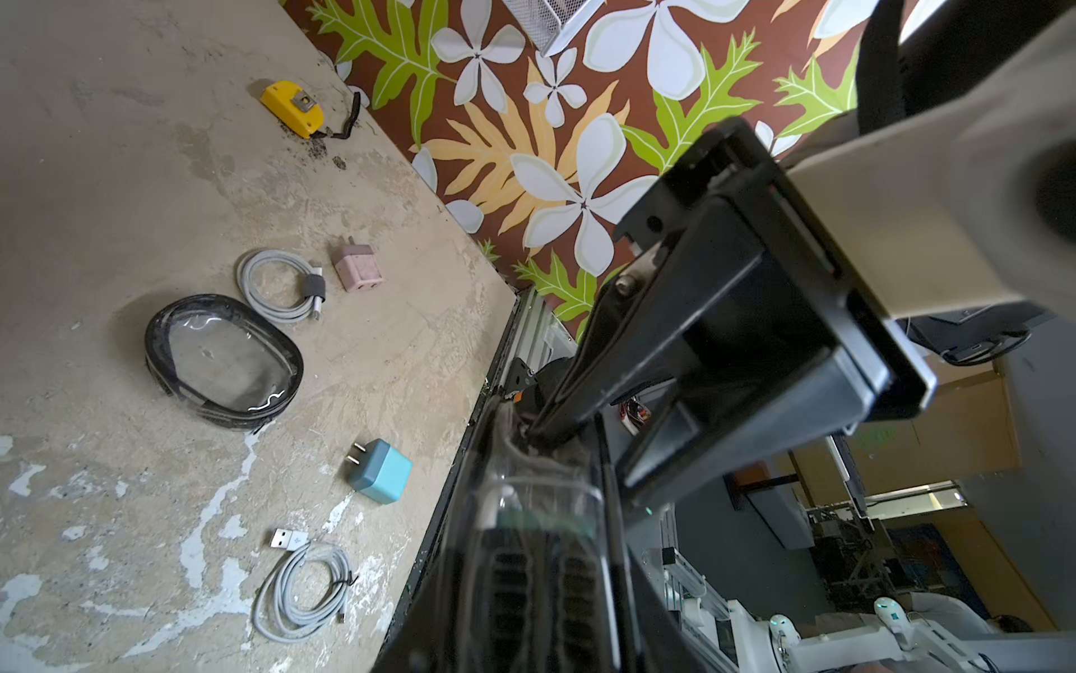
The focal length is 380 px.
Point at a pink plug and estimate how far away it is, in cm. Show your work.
Location: (353, 258)
Edges: (347, 245), (367, 288)
Size in pixels = √((367 − 347)² + (288 − 245)²) = 47 px
Real size ≈ 5.1 cm
Distance from the camera = focal length × real size ÷ size in pixels = 380 × 5.1 ÷ 47 = 41.2 cm
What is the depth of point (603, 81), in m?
0.565
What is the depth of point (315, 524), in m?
0.318
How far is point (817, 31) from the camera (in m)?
0.485
